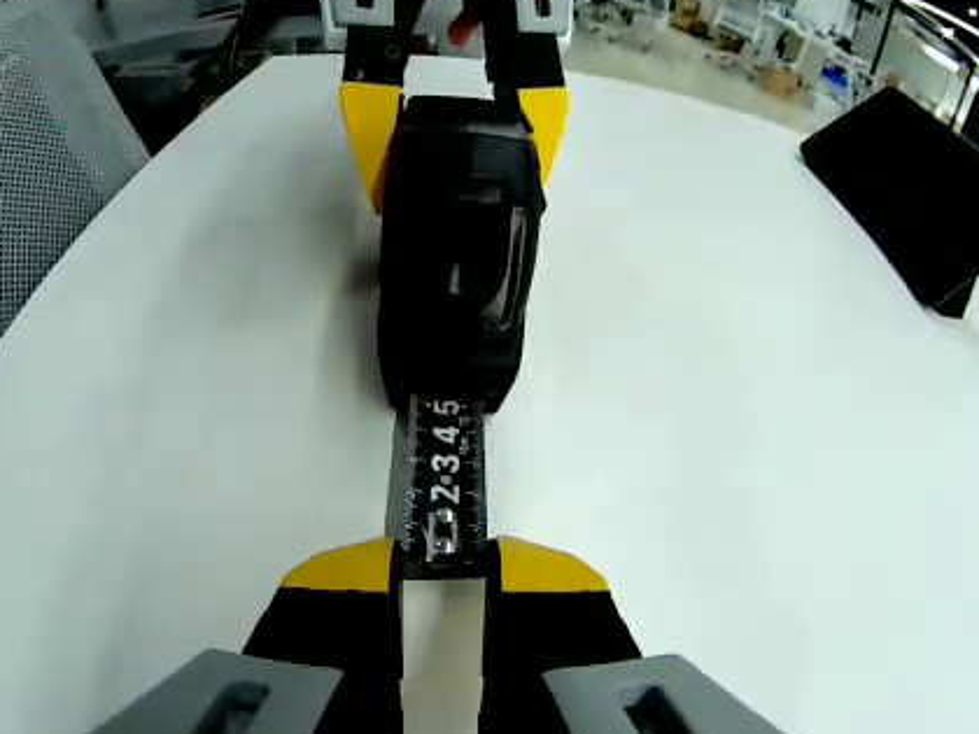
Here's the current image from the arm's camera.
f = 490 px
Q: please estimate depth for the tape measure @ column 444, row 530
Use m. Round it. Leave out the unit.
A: 0.12
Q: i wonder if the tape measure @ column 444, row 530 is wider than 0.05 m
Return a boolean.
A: False
